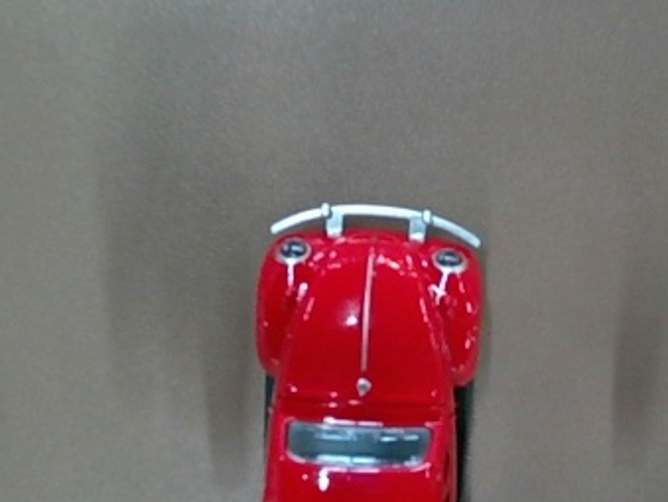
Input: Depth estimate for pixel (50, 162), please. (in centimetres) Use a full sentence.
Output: From where the picture was taken, pixel (50, 162) is about 17.5 cm away.
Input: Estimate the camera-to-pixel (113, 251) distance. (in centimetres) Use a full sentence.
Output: Seen from the camera, pixel (113, 251) lies at a depth of 17.5 cm.
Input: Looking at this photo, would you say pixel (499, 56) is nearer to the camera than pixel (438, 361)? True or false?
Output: False.
